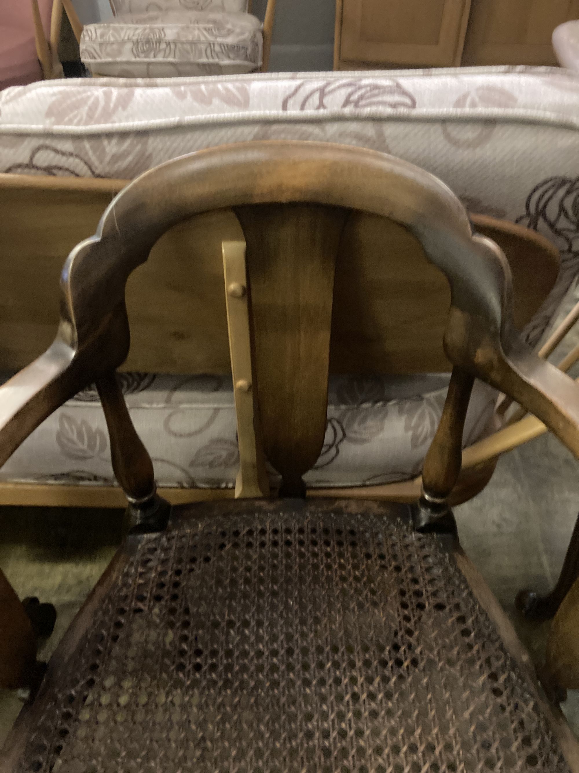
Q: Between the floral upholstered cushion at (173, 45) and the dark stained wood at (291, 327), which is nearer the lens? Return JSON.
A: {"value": "dark stained wood"}
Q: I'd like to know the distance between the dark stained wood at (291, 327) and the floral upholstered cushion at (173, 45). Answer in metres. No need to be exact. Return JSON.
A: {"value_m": 1.41}
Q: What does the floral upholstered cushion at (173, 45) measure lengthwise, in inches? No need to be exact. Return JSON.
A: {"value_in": 20}
